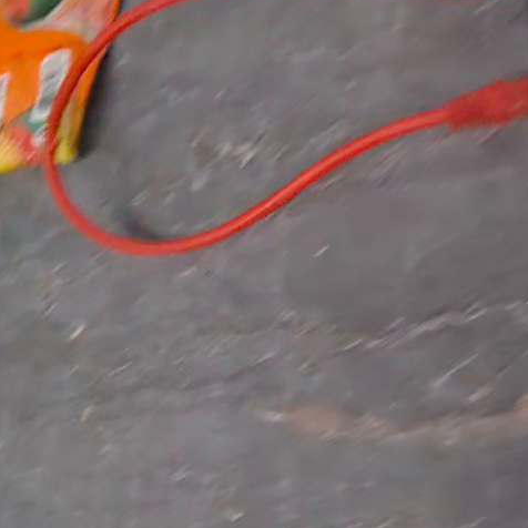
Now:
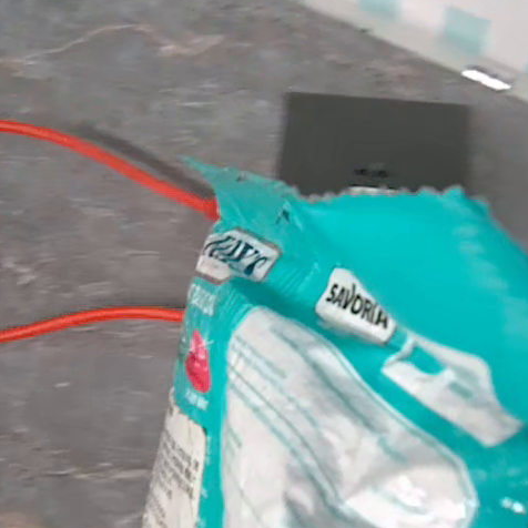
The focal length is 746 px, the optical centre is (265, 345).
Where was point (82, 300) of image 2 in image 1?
[316, 153]
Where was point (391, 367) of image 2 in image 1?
moved
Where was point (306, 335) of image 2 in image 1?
moved
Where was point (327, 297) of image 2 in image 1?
moved
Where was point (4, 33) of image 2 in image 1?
out of view
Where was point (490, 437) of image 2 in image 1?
moved
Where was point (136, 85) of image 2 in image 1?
out of view
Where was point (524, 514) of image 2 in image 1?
moved
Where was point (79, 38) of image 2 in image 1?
out of view
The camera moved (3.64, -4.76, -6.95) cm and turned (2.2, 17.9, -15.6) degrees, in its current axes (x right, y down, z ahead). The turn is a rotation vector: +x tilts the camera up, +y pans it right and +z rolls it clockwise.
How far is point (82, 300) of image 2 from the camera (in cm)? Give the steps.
Same point in image 1: (316, 153)
Lens distortion: small, but non-square pixels can throw off triangulation
Depth ≈ 38.7 cm
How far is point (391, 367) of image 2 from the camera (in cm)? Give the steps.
Same point in image 1: it moved, so can't triangulate
Depth ≈ 8.9 cm
